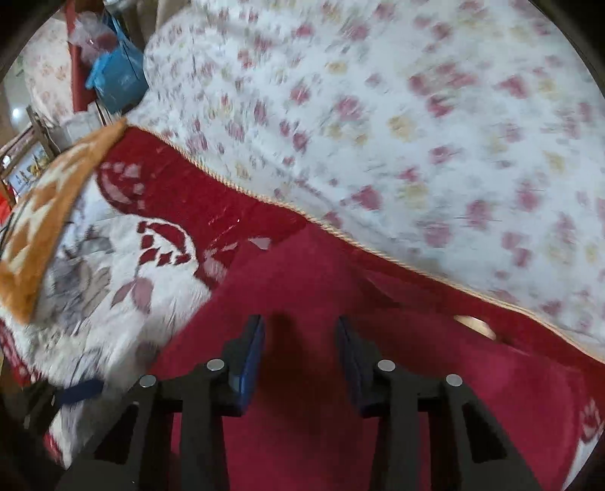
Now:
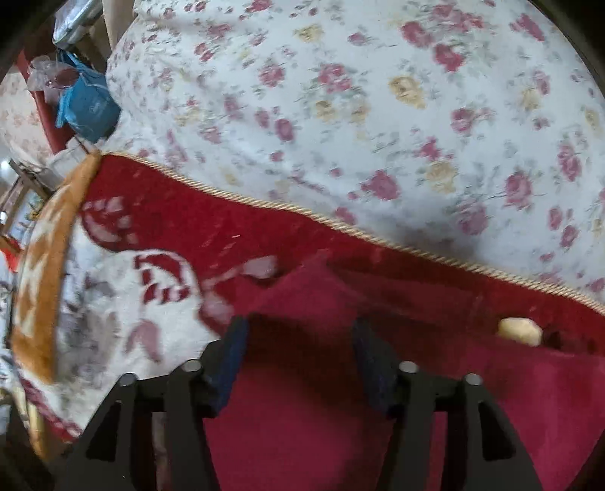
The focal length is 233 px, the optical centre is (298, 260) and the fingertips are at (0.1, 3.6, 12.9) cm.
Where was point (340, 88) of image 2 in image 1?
[350, 118]
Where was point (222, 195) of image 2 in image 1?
[232, 186]
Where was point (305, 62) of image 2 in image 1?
[328, 91]
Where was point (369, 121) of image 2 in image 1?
[367, 146]
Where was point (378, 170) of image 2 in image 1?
[367, 185]
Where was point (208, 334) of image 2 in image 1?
[200, 292]
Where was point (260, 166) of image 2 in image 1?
[272, 166]
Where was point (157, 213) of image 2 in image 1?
[170, 188]
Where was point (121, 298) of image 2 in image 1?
[119, 255]
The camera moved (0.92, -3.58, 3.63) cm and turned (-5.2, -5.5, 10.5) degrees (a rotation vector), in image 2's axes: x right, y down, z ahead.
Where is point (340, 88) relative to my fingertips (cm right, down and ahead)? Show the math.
Match in image 1: (350, 118)
Lens distortion: too large to triangulate
Estimated depth: about 14.2 cm
Right of the camera: about 3.2 cm
Down from the camera: about -13.3 cm
From the fingertips = (right, down, depth) - fingertips = (3.2, -13.3, 14.2) - (0.1, 3.6, 12.9) = (3.1, -16.9, 1.3) cm
Between the fingers? no
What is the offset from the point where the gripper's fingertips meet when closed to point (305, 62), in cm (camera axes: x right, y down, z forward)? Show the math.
Match in image 1: (328, 91)
Lens distortion: too large to triangulate
Estimated depth: about 14.4 cm
Right of the camera: about 0.6 cm
Down from the camera: about -16.9 cm
From the fingertips = (right, down, depth) - fingertips = (0.6, -16.9, 14.4) - (0.1, 3.6, 12.9) = (0.5, -20.5, 1.5) cm
Between the fingers? no
